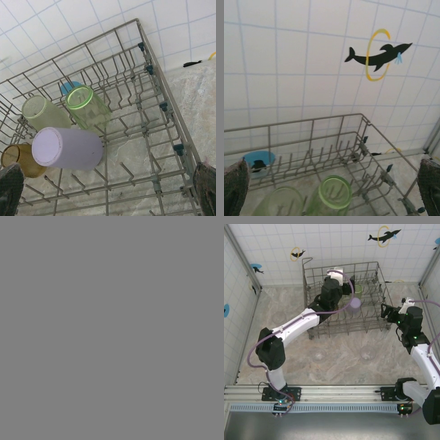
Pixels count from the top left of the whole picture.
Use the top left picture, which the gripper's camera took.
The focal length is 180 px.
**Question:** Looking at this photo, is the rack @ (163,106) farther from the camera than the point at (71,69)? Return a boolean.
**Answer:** false

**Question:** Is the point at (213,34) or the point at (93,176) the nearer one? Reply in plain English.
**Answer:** It's the point at (93,176).

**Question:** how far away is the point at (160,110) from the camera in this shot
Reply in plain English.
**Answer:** Looks like 41.1 centimeters.

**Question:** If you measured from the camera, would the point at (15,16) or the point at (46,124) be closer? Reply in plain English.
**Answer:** Should be the point at (46,124).

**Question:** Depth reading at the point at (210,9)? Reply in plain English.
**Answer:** About 40.9 centimeters.

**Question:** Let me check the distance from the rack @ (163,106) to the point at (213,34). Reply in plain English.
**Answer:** Roughly 30.5 centimeters.

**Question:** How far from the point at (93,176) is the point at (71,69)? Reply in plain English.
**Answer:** It's about 34.1 centimeters.

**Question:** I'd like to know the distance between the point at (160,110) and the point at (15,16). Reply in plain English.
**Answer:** Roughly 44.7 centimeters.

